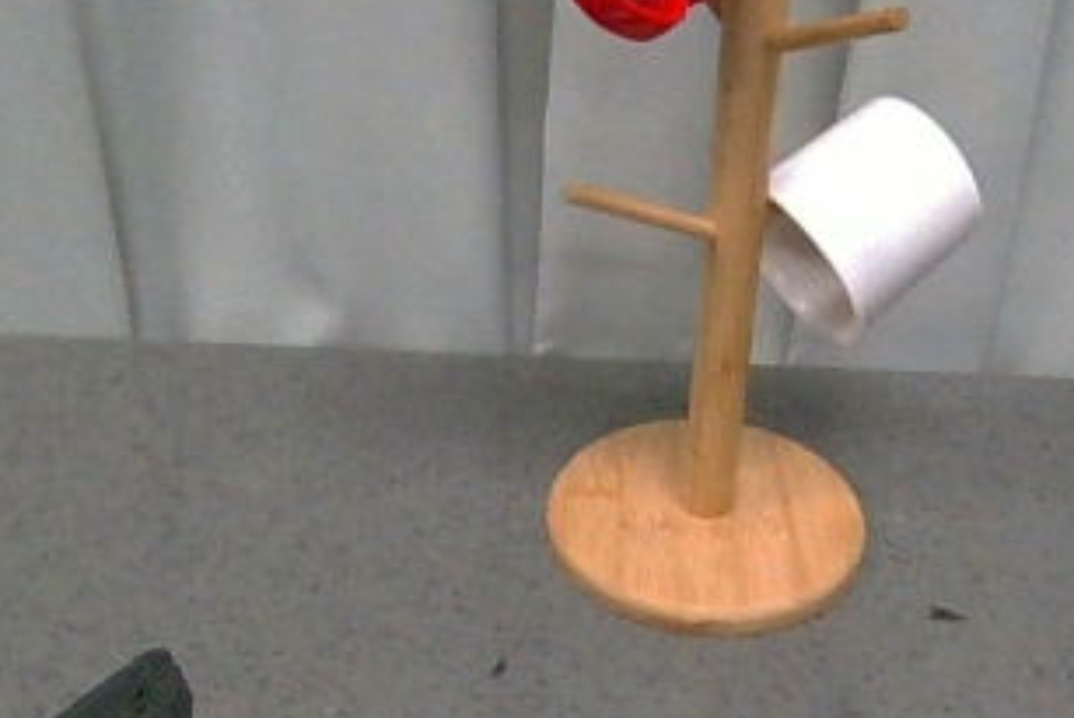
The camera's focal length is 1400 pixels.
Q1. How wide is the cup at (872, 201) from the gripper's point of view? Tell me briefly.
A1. To fit around the cup at (872, 201), the fingers should spread 6 cm.

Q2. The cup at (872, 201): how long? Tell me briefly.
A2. Tip to tip, the cup at (872, 201) measures about 9 cm.

